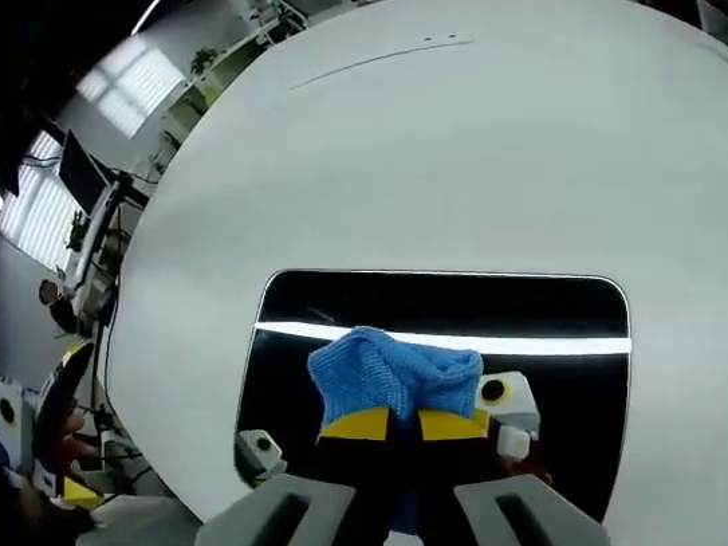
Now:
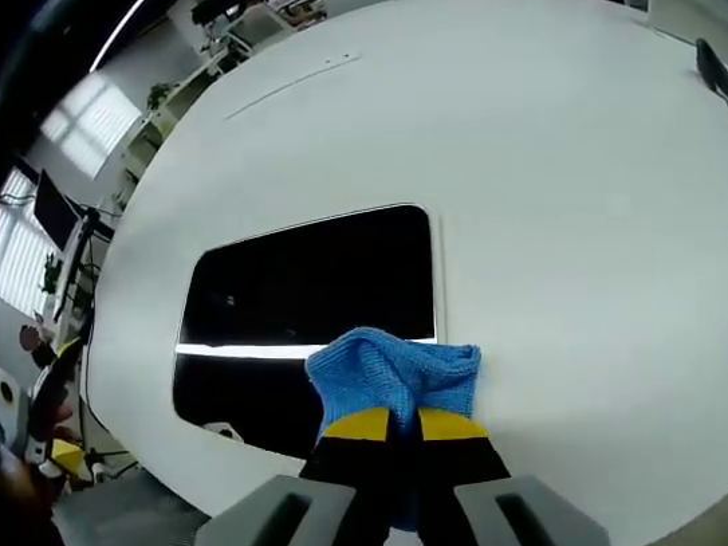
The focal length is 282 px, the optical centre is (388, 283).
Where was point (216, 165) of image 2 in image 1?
[285, 146]
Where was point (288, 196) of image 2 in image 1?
[416, 219]
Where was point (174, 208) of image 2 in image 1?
[225, 193]
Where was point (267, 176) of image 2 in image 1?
[373, 178]
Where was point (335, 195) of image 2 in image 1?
[494, 237]
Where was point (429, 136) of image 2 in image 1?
[599, 180]
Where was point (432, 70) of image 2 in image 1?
[570, 83]
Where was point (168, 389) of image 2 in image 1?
[222, 441]
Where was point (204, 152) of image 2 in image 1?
[265, 126]
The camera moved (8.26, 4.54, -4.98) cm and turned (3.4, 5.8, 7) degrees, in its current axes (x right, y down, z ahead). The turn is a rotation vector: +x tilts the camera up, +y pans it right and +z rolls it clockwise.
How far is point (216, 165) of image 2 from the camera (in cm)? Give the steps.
In image 1: (285, 146)
Lens distortion: too large to triangulate
Estimated depth ≈ 31.7 cm
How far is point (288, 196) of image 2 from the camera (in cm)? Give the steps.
In image 1: (416, 219)
Lens distortion: too large to triangulate
Estimated depth ≈ 22.7 cm
